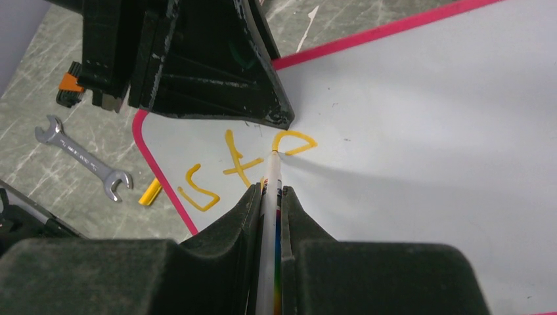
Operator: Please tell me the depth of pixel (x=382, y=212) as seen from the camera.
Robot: 204 millimetres
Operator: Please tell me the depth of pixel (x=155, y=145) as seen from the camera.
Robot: 188 millimetres
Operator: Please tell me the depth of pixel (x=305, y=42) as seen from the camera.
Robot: 386 millimetres
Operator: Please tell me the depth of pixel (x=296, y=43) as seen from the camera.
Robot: 389 millimetres
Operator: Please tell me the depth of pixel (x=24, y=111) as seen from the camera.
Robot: 495 millimetres
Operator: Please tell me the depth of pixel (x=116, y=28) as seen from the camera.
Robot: 95 millimetres
